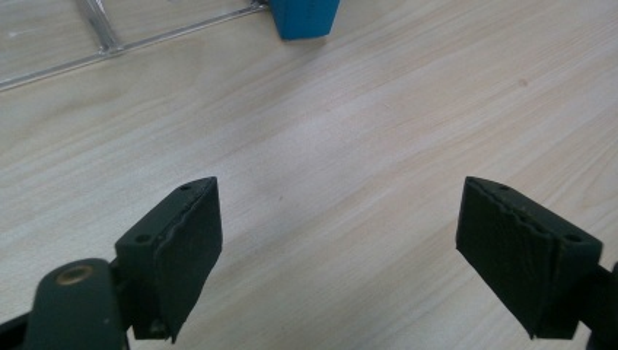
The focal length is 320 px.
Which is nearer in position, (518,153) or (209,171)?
(209,171)

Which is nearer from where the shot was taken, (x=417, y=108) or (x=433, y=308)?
(x=433, y=308)

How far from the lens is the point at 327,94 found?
172mm

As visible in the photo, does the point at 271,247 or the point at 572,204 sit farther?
the point at 572,204

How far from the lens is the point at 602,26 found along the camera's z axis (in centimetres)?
23.5

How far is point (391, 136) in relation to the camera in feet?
0.566

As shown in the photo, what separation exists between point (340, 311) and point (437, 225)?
6.7 centimetres

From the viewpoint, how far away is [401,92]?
0.596 ft

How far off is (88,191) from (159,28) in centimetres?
8.9

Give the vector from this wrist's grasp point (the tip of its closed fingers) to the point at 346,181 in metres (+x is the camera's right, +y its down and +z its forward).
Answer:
(0.009, -0.004, 0.047)

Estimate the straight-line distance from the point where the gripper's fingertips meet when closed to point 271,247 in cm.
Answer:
4.8

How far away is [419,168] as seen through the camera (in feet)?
0.560

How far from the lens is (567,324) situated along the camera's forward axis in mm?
66

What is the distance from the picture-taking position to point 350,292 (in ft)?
0.480

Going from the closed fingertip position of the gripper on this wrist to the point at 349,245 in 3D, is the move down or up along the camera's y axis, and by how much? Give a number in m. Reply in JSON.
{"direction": "down", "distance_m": 0.026}

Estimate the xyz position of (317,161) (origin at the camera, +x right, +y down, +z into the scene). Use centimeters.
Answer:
(0.4, -0.7, 16.0)

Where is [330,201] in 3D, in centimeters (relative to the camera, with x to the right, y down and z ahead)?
(1.0, 1.3, 15.6)

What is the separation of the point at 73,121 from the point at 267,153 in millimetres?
88

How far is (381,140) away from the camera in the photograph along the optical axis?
0.171m

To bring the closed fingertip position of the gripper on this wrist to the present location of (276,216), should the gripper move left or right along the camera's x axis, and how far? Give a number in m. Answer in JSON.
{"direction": "left", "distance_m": 0.025}

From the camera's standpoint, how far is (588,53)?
223 mm

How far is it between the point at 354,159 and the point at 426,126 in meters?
0.049

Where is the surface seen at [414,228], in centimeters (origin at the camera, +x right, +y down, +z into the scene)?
(5.4, 2.7, 16.1)

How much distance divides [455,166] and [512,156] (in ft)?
0.131

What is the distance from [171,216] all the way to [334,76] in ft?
0.427
